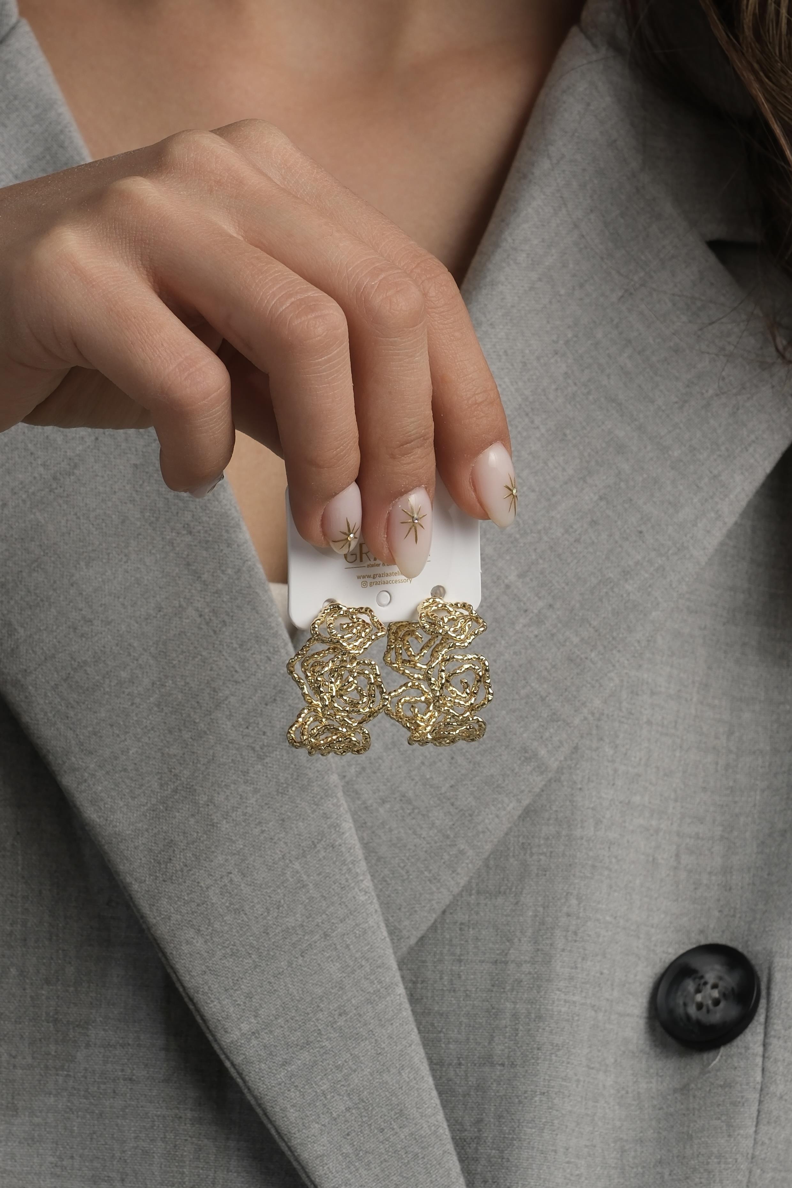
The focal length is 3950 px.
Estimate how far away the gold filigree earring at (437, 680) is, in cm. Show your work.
Opposite edges: (435, 597), (435, 745)
Actual size ≈ 3.3 cm
Size in the image = 745 − 597 = 148 px
Depth = focal length × actual size / size in the image = 3950 × 3.3 / 148 = 88.1 cm
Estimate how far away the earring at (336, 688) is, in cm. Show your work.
Opposite edges: (337, 603), (336, 754)
Actual size ≈ 3.3 cm
Size in the image = √((337 − 336)² + (754 − 603)²) = 151 px
Depth = focal length × actual size / size in the image = 3950 × 3.3 / 151 = 86.3 cm
